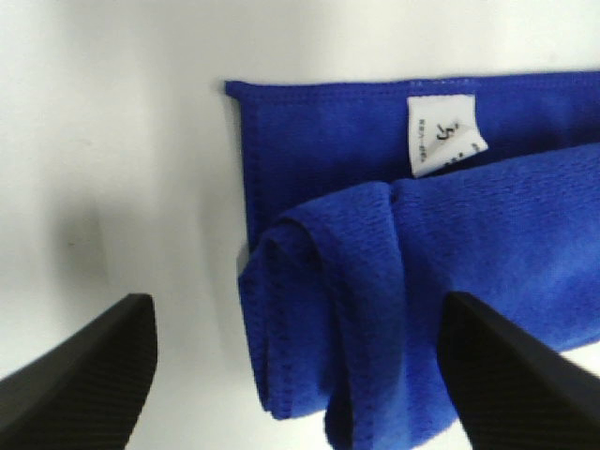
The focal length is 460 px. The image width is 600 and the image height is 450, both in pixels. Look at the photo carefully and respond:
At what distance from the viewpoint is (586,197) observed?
0.137m

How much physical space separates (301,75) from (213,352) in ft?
0.324

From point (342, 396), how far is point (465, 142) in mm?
96

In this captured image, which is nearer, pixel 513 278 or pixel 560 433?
pixel 560 433

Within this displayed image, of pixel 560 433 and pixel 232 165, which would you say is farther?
pixel 232 165

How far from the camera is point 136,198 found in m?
0.146

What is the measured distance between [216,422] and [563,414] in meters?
0.127

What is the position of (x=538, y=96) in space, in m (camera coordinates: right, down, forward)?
(0.088, -0.040, 0.171)

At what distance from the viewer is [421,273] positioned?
120 millimetres

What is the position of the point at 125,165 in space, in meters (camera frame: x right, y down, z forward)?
(-0.053, -0.012, 0.143)

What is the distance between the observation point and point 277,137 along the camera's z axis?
0.151 meters

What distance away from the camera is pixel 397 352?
4.45 inches

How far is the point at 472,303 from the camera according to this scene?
110mm

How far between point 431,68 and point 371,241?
7.9 centimetres

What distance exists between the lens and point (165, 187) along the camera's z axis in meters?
0.147

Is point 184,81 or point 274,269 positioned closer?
point 274,269

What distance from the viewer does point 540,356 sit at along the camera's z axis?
0.087m

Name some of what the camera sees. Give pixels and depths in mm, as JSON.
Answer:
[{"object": "small pale tag", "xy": [441, 136], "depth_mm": 163}]
